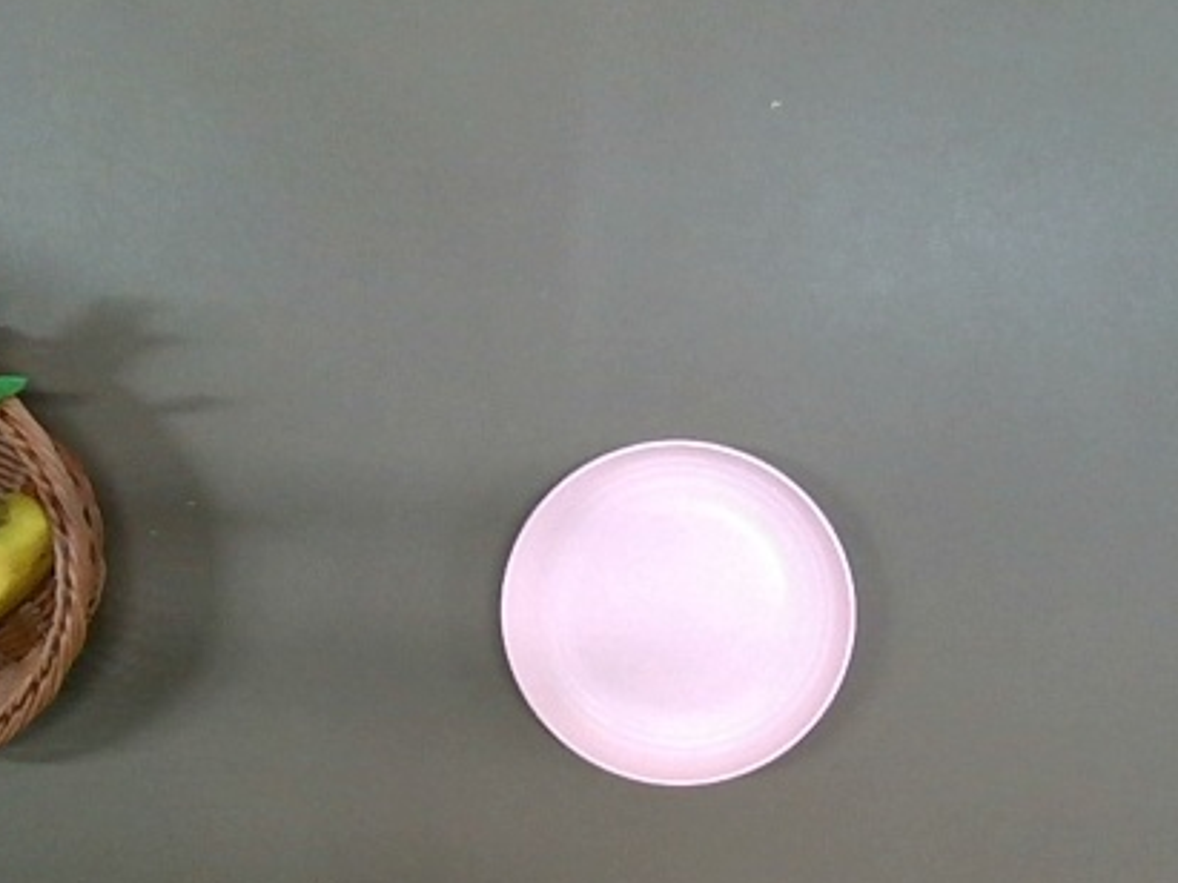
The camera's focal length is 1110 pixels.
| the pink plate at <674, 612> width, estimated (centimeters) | 19.9 |
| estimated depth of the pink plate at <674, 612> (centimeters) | 63.5 |
